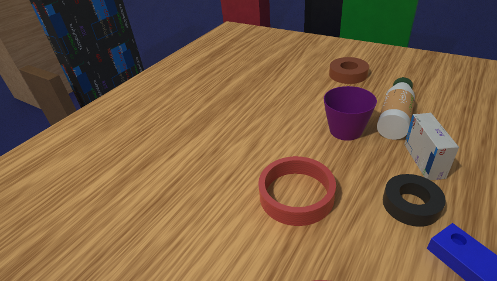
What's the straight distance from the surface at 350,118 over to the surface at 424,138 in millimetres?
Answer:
92
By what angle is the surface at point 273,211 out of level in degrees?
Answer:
90
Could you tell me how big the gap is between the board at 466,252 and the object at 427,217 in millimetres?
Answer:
16
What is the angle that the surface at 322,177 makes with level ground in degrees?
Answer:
90
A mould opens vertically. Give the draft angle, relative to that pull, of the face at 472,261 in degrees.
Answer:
90
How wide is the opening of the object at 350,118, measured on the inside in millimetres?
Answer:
69
